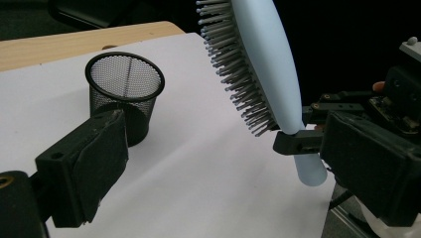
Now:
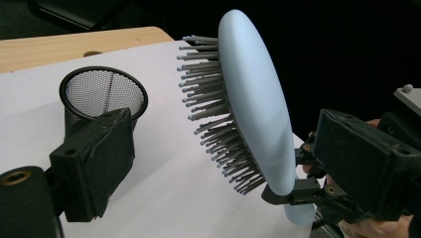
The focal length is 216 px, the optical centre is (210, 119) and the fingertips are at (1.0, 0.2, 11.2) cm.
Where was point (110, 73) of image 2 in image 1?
[129, 59]
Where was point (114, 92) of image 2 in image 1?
[133, 75]
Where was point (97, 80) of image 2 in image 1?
[117, 65]
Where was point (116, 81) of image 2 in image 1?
[134, 66]
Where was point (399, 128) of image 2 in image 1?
[407, 81]
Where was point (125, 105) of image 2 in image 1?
[144, 86]
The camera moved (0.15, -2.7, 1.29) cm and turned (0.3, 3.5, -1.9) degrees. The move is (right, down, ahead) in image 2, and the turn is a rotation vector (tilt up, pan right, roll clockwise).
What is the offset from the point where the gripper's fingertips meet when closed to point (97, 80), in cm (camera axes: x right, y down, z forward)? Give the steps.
Match in image 1: (117, 65)
Lens distortion: small
Corrected for the turn = (117, 65) rotated by (-0.3, -3.5, 1.9) degrees = (103, 61)
Parallax in y = 61 - 80 = -19 px
Pixels from centre = 61 - 119 = -58 px
Depth = (focal length * move down - pixels from centre * move ahead) / parallax = (216 * (-2.7) - (-58) * 1.29) / (-19) = (-583.2 - (-74.82)) / (-19) = -508.38 / (-19) = 26.8 cm
Right of the camera = (x - centre x) * depth / focal length = (97 - 210) * 26.8 / 216 = -14.0 cm
Down from the camera = (y - centre y) * depth / focal length = (80 - 119) * 26.8 / 216 = -4.8 cm
From the fingertips = (right, down, depth) - fingertips = (-14.0, -4.8, 26.8) - (1.0, 0.2, 11.2) = (-15.0, -5.0, 15.6) cm
Would closing now pinch that exact spot? no
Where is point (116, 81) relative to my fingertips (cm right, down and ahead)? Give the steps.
Match in image 1: (134, 66)
Lens distortion: small
Corrected for the turn = (134, 66) rotated by (-0.3, -3.5, 1.9) degrees = (121, 63)
Parallax in y = 63 - 81 = -18 px
Pixels from centre = 63 - 119 = -56 px
Depth = (focal length * move down - pixels from centre * move ahead) / parallax = (216 * (-2.7) - (-56) * 1.29) / (-18) = (-583.2 - (-72.24)) / (-18) = -510.96 / (-18) = 28.4 cm
Right of the camera = (x - centre x) * depth / focal length = (116 - 210) * 28.4 / 216 = -12.4 cm
Down from the camera = (y - centre y) * depth / focal length = (81 - 119) * 28.4 / 216 = -5.0 cm
From the fingertips = (right, down, depth) - fingertips = (-12.4, -5.0, 28.4) - (1.0, 0.2, 11.2) = (-13.4, -5.2, 17.2) cm
Would closing now pinch that exact spot? no
